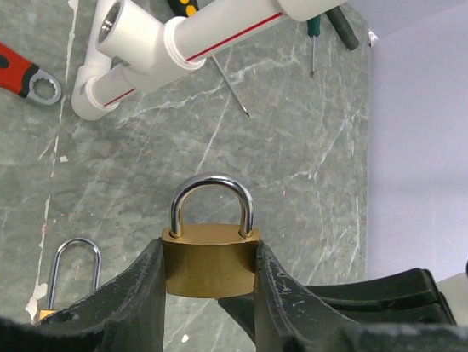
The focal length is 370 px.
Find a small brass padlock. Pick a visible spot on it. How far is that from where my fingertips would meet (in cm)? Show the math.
Where the fingertips would meet: pixel (215, 250), depth ~ 14.9 cm
Small brass padlock: pixel (209, 251), depth ~ 13.1 cm
Ahead = object depth - fingertip depth = 13.1 - 14.9 = -1.8 cm
Right of the fingertips ~ -0.1 cm
Down from the fingertips ~ -0.2 cm
Straight-line distance = sqrt(ahead**2 + right**2 + down**2) = sqrt((-1.8)**2 + (-0.1)**2 + (-0.2)**2) = 1.8 cm
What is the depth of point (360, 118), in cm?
75.2
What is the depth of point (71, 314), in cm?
7.8
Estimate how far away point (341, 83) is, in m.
0.712
